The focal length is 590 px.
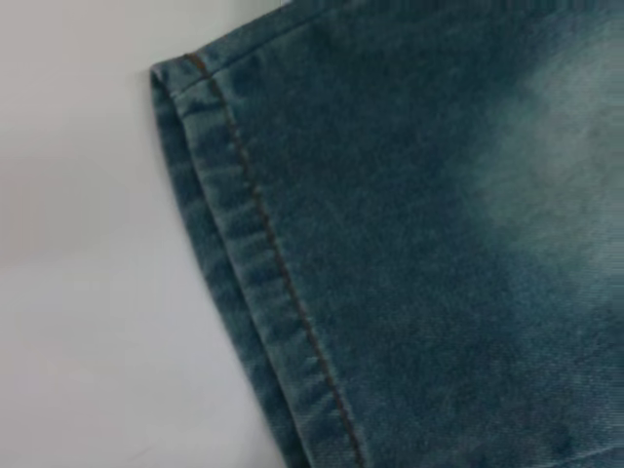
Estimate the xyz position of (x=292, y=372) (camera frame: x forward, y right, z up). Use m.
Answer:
(0.217, -0.005, -0.050)

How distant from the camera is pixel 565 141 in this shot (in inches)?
8.48

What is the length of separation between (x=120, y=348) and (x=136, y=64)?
106 millimetres

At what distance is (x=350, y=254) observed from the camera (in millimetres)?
219

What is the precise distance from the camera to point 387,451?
0.213 meters

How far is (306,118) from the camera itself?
22.1 centimetres

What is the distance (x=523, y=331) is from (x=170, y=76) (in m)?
0.159

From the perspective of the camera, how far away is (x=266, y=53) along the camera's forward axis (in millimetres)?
223

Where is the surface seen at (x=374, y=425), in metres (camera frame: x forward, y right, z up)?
(0.214, 0.025, -0.068)

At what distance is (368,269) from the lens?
21.8 centimetres

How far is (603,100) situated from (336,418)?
0.148m

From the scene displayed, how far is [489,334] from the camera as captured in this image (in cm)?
21.4

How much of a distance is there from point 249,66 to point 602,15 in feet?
0.416

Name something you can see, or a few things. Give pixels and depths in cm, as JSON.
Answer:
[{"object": "hem", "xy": [244, 263], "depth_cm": 21.9}]

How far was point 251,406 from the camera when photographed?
219mm
